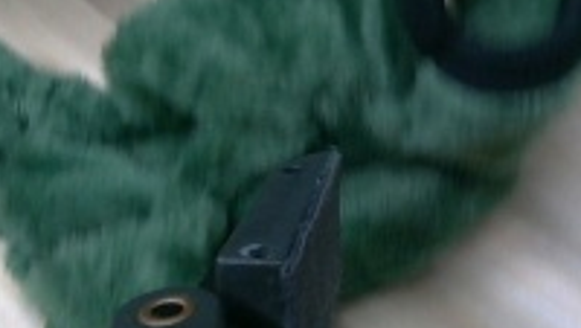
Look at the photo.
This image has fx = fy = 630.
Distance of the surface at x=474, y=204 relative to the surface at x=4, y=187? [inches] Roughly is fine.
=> around 5 inches
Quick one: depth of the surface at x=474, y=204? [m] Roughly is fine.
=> around 0.18 metres
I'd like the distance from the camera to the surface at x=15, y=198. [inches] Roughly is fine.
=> around 8 inches
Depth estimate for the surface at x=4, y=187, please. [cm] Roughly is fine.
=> around 21 centimetres
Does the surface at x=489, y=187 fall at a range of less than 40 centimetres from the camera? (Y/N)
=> Y
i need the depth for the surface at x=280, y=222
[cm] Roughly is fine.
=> around 8 centimetres
